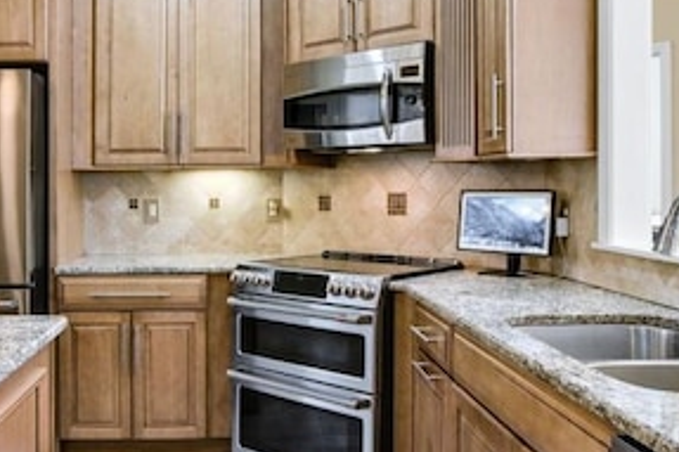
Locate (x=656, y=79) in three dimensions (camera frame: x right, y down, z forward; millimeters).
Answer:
(1806, -855, 4439)

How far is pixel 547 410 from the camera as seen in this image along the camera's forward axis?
1.47 m

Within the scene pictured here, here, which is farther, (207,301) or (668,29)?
(668,29)

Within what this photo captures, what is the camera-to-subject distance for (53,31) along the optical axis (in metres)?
3.19

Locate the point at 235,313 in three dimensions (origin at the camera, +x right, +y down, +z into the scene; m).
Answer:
(-0.47, 0.39, 3.14)

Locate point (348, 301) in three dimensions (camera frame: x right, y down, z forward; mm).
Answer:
(22, 289, 2770)

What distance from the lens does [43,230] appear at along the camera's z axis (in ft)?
10.4

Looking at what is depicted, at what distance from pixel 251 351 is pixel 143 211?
3.77ft

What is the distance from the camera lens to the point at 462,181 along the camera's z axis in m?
3.38

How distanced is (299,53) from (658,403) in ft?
8.15

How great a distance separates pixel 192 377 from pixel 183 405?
0.14m

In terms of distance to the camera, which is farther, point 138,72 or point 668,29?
point 668,29

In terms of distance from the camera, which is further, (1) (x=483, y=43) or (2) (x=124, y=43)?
(2) (x=124, y=43)

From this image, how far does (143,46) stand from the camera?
135 inches

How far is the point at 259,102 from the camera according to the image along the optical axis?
11.4 ft

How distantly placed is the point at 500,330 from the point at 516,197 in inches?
49.0

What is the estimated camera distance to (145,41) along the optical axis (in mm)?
3426

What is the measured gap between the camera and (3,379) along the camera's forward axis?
1.38 metres

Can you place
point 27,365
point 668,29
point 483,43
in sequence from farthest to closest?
point 668,29 > point 483,43 > point 27,365

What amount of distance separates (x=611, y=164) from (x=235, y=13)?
188cm

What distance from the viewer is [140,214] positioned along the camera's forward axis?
378 cm

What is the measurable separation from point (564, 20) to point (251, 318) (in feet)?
5.48

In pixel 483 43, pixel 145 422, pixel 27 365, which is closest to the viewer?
pixel 27 365
